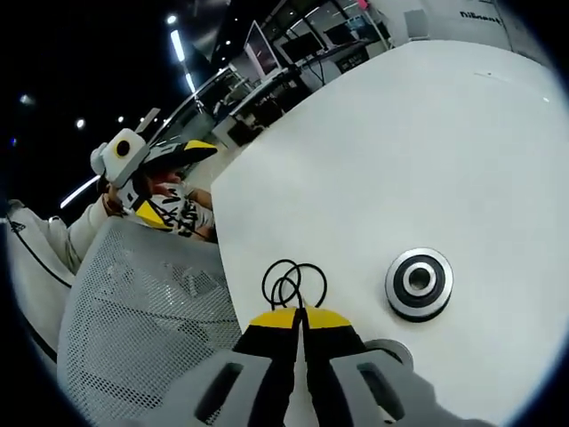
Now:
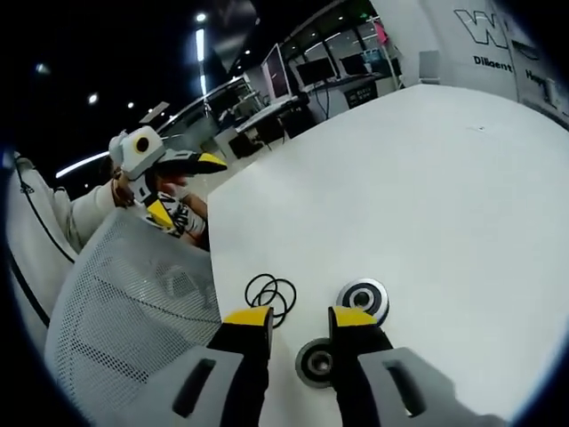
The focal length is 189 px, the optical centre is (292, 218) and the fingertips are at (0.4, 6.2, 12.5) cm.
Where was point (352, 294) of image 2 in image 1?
[406, 273]
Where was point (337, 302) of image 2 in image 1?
[386, 288]
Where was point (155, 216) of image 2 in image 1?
[145, 219]
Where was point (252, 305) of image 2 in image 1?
[273, 301]
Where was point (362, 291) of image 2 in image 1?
[419, 266]
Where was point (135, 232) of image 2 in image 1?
[132, 239]
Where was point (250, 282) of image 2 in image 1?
[267, 271]
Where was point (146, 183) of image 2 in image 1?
[133, 188]
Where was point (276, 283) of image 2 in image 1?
[298, 269]
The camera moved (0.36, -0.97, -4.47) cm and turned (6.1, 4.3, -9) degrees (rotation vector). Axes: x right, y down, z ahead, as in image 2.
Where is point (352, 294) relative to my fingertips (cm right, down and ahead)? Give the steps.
In image 1: (406, 273)
Lens distortion: too large to triangulate
Depth by eye ≈ 13.5 cm
Right of the camera ≈ 4.7 cm
Down from the camera ≈ 6.0 cm
From the fingertips = (right, down, depth) - fingertips = (4.7, 6.0, 13.5) - (0.4, 6.2, 12.5) = (4.3, -0.2, 1.0) cm
Would closing now pinch that exact spot? maybe
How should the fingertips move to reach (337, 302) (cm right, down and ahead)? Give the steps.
In image 1: (386, 288)
Lens distortion: too large to triangulate
Depth by eye ≈ 13.8 cm
Right of the camera ≈ 3.6 cm
Down from the camera ≈ 6.8 cm
From the fingertips = (right, down, depth) - fingertips = (3.6, 6.8, 13.8) - (0.4, 6.2, 12.5) = (3.2, 0.6, 1.3) cm
Would closing now pinch that exact spot? maybe
